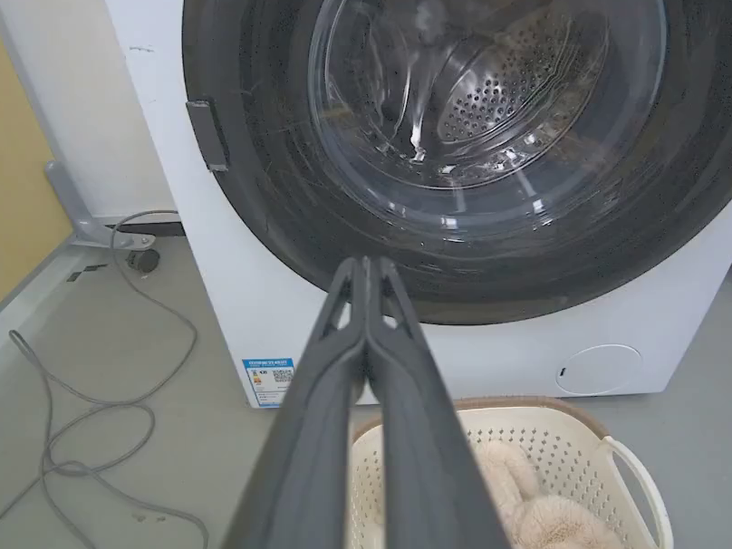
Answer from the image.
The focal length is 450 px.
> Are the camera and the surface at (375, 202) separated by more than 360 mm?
yes
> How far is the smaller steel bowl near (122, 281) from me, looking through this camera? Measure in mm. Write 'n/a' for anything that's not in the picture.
n/a
